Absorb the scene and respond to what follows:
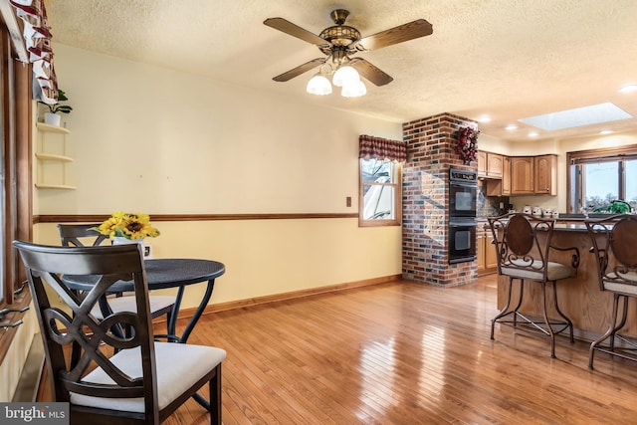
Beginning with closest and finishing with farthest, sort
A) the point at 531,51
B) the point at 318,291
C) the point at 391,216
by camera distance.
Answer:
the point at 531,51, the point at 318,291, the point at 391,216

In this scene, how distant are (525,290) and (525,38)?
7.04 ft

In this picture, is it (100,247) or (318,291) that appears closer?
(100,247)

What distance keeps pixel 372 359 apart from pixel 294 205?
7.06 feet

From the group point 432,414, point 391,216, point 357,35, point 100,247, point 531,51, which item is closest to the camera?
point 100,247

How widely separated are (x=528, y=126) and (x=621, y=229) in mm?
3855

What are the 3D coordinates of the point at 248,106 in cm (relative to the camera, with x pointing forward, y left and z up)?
(374, 77, 116)

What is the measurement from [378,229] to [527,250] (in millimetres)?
2404

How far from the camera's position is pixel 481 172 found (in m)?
5.87

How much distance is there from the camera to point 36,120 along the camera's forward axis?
256cm

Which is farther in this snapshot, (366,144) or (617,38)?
(366,144)

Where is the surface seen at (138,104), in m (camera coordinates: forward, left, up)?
(3.13, 1.65, 1.00)

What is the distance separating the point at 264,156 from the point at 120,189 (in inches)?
58.0

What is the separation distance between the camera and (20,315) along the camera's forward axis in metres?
1.50

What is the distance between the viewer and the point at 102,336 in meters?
1.04

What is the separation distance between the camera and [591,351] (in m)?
2.27

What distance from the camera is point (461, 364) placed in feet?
7.62

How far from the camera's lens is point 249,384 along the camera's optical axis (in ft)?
6.79

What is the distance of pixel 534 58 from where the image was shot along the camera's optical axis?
9.75ft

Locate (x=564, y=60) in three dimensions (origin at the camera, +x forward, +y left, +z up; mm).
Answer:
(3004, -2172, 1342)

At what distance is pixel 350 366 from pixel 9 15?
265 centimetres

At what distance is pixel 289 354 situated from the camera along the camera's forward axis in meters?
2.49
